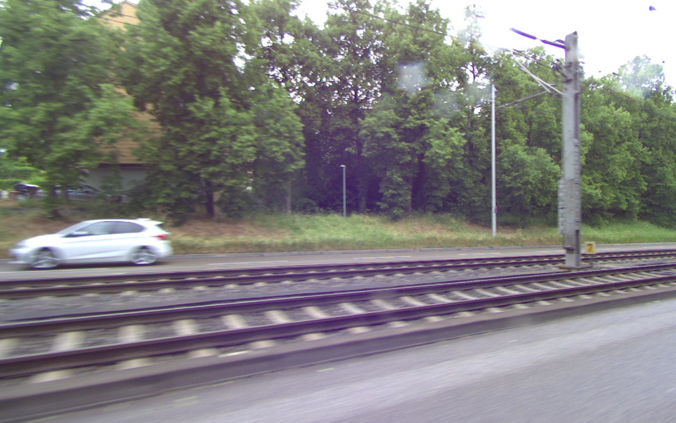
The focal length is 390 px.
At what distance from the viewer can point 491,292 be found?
7920mm

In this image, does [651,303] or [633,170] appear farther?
[633,170]

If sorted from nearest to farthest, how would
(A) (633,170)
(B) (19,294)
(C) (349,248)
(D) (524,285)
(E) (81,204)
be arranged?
(B) (19,294)
(D) (524,285)
(C) (349,248)
(E) (81,204)
(A) (633,170)

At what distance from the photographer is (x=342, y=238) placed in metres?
20.7

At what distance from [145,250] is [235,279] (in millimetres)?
6273

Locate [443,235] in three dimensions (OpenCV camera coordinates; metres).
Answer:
(6.55, 1.44, 24.11)

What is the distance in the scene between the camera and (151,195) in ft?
62.3

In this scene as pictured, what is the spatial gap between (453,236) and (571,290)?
17.0 meters

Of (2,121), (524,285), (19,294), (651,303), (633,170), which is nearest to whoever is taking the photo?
(651,303)

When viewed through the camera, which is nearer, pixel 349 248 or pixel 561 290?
pixel 561 290

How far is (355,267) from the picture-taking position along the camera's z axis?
39.1 feet

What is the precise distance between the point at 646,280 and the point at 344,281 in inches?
288

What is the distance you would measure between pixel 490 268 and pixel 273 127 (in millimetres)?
13403

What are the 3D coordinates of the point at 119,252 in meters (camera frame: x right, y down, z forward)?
(-7.24, 1.31, 13.29)

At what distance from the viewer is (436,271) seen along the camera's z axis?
431 inches

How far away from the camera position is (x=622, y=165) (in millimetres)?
39335

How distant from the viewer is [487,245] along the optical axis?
24603 millimetres

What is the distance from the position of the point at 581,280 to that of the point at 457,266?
344 cm

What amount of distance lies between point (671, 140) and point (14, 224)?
187 feet

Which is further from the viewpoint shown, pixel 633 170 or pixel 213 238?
pixel 633 170

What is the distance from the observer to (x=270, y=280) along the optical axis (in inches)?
362

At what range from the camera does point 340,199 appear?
112 ft

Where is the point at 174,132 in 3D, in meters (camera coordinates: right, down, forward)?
(-7.93, -3.69, 19.44)
